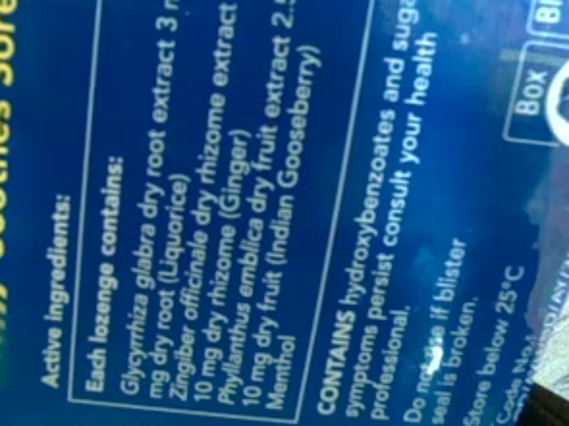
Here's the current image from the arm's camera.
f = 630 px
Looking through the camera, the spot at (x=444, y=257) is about 7 centimeters away.
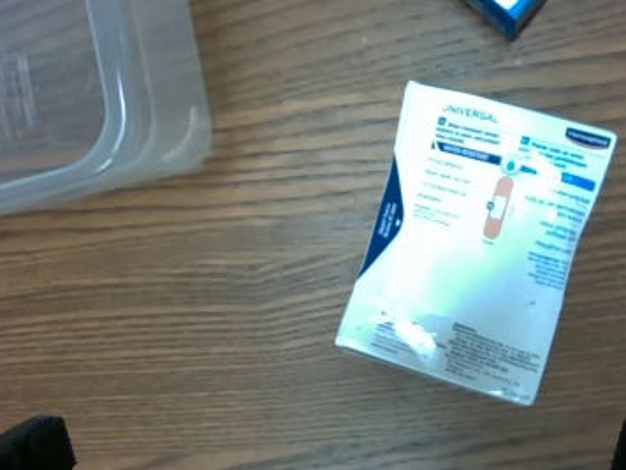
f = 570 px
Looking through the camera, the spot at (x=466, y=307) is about 21 centimeters away.
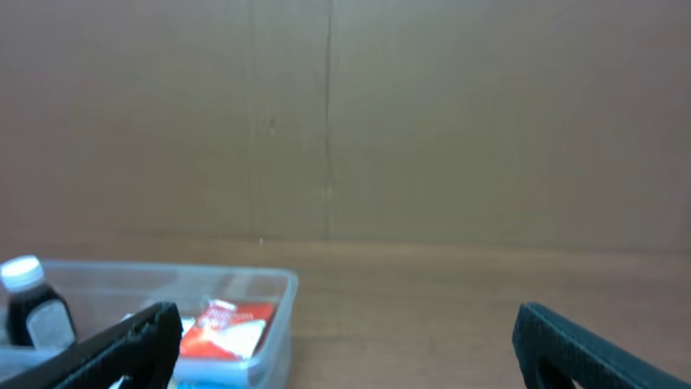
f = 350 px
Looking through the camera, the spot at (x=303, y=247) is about 64 centimeters away.
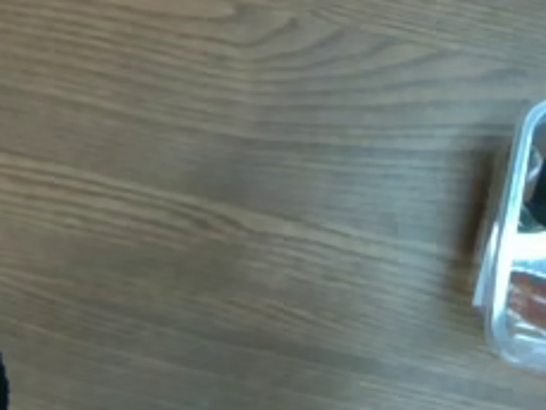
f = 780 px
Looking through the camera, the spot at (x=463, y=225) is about 47 centimeters away.
